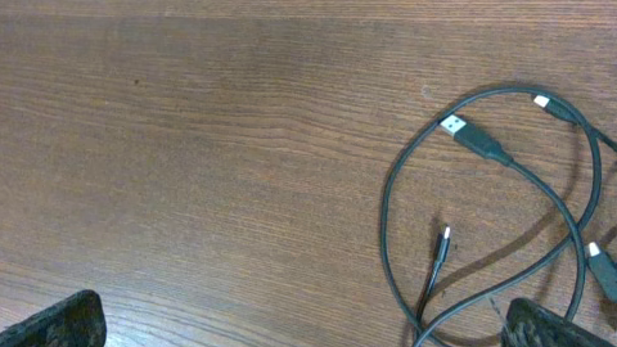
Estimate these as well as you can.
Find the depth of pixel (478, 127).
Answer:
10.7 inches
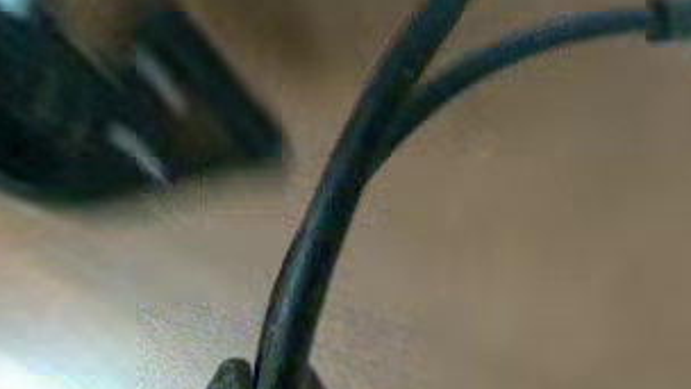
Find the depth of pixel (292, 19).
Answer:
12.4 inches
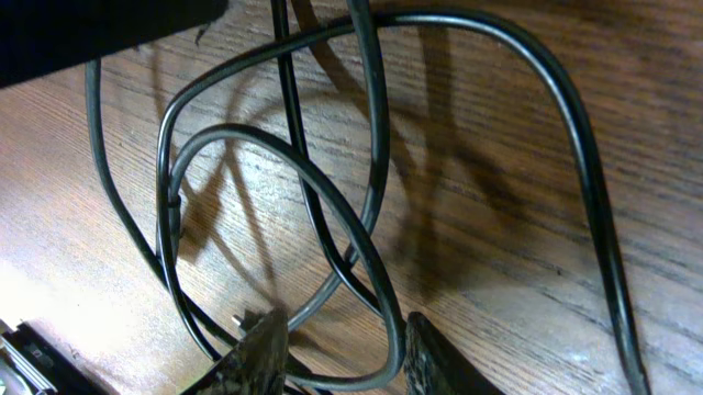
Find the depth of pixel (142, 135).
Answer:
5.4 inches
